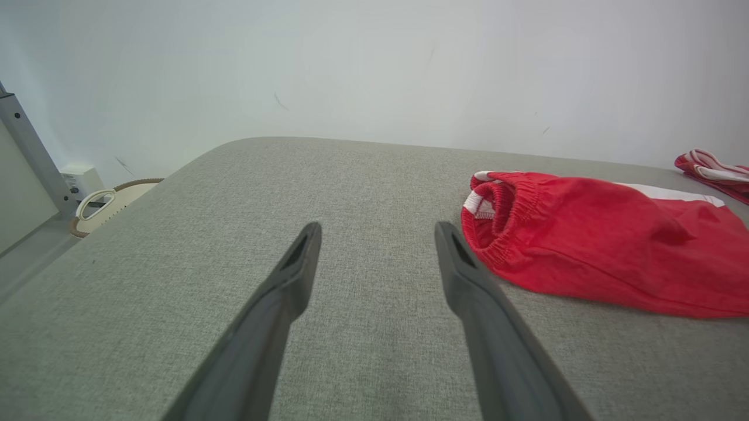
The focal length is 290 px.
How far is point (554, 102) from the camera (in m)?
0.539
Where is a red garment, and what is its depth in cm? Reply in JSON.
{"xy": [586, 240], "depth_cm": 19.1}
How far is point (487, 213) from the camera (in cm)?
24.0
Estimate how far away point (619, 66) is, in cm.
49.6
